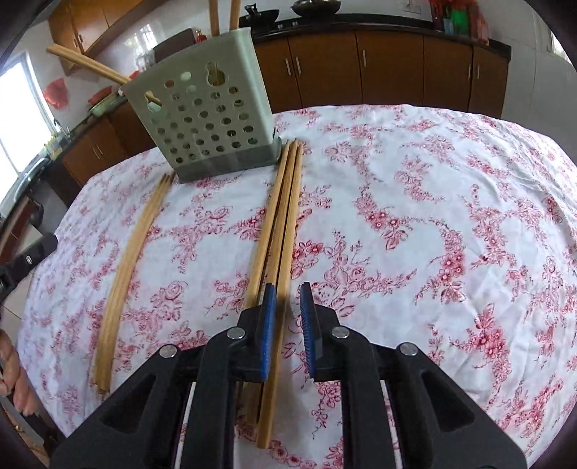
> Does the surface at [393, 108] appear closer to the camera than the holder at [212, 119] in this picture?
no
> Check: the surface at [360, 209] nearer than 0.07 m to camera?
no
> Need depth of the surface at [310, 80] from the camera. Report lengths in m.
1.035 m
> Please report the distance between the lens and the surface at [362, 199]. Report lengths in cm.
16.7 cm
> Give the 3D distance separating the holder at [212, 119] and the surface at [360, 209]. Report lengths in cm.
15.1 cm
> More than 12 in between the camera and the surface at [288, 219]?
no
